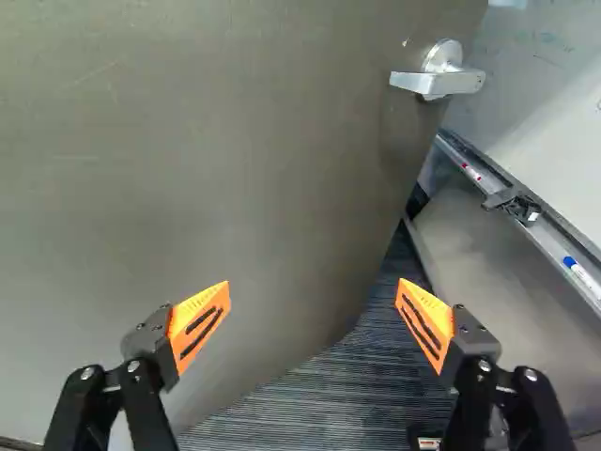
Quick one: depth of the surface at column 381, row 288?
128.1 centimetres
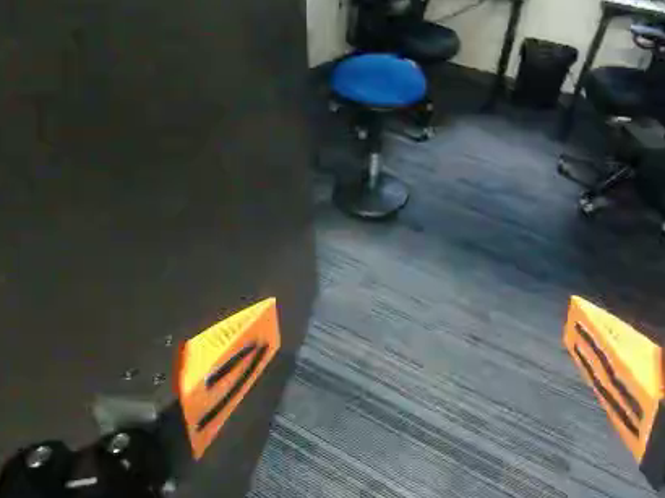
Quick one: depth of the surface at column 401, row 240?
149.9 centimetres
